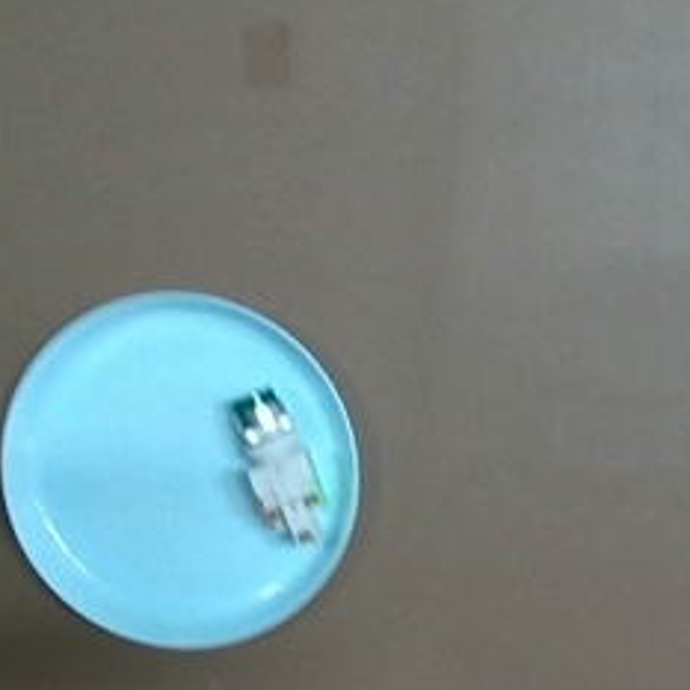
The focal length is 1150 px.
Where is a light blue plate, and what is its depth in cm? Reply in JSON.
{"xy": [140, 525], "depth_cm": 60.7}
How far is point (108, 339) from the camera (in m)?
0.588
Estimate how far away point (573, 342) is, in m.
0.584
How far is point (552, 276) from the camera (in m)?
0.578
